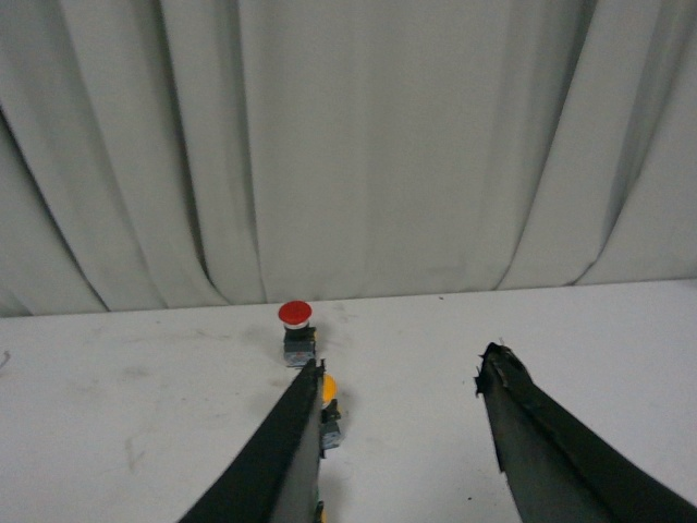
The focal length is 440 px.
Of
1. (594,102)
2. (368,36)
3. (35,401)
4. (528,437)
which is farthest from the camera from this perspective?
(35,401)

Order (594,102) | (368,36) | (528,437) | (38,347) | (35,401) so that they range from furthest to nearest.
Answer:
(38,347) → (35,401) → (594,102) → (368,36) → (528,437)

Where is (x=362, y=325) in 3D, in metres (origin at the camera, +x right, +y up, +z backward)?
(0.016, -0.077, -0.571)

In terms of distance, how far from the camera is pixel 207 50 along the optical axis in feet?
1.33

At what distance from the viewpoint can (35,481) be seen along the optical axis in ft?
1.32

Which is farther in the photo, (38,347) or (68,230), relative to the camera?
(38,347)

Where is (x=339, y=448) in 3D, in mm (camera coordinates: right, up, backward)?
(-10, -177, -421)

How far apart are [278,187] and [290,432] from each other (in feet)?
1.45

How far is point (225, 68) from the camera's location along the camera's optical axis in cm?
41.8

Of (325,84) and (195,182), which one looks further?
(195,182)

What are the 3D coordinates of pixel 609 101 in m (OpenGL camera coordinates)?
(0.275, 0.175, -0.455)

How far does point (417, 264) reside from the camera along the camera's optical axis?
576mm

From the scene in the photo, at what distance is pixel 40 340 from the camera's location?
0.57 metres

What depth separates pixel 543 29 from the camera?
1.384ft

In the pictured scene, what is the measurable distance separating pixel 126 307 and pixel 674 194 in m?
0.73

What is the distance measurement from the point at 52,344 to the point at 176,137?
0.33m

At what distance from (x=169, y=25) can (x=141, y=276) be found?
314mm

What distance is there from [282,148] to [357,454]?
1.053ft

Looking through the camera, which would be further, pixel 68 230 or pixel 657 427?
pixel 68 230

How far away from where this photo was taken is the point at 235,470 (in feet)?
0.21

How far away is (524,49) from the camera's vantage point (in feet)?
1.40

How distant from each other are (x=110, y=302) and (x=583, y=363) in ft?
2.02

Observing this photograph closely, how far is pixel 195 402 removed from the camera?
0.47m
